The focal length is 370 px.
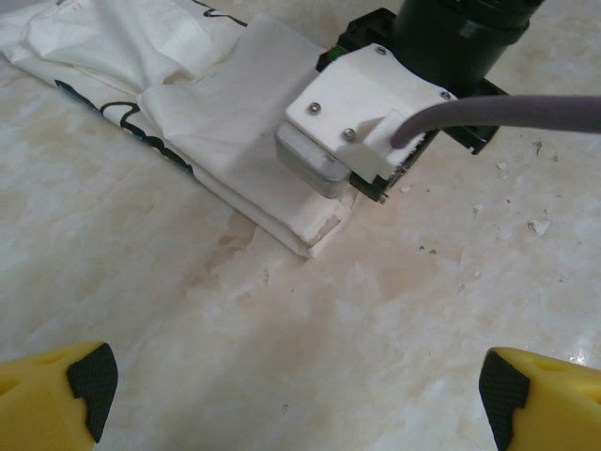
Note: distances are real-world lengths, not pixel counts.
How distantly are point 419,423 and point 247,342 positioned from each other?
4.34 inches

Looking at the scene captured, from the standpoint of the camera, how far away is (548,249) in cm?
25.4

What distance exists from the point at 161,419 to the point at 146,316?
6.5cm

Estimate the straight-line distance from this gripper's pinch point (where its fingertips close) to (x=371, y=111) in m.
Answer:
0.115

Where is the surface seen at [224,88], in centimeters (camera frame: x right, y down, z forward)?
(-6.3, -12.7, 33.5)

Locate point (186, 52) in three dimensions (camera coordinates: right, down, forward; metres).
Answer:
(-0.112, -0.184, 0.382)

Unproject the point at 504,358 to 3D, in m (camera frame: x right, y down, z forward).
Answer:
(0.049, 0.030, 0.085)

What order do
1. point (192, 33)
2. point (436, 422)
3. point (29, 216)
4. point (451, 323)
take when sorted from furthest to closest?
point (192, 33) → point (29, 216) → point (451, 323) → point (436, 422)

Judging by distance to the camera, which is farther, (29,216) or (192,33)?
(192,33)

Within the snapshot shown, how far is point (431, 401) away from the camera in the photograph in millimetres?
211

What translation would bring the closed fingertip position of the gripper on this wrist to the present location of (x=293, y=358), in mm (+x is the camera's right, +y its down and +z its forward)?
(-1, 46, 133)

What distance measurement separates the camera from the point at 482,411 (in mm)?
207

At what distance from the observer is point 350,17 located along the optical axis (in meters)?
0.401

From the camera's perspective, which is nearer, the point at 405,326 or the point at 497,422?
the point at 497,422

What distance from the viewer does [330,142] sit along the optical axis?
159mm

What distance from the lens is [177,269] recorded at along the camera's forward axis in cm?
26.2

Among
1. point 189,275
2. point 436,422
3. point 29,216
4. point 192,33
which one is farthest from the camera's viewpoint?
point 192,33

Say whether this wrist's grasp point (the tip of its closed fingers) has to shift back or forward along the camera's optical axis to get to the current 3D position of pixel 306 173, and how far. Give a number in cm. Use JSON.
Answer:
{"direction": "forward", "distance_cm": 7.8}

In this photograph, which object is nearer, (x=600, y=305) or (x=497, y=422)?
(x=497, y=422)

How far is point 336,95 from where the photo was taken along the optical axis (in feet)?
0.542

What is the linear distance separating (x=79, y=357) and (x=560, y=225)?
0.987ft

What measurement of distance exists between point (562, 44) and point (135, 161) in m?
0.420

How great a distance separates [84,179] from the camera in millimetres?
307

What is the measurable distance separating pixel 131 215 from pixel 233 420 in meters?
0.169

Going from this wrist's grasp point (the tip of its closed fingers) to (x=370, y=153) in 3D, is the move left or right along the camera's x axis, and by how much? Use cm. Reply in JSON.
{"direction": "right", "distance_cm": 3.1}

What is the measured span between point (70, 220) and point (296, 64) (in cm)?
23.8

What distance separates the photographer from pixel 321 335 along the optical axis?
23.3 cm
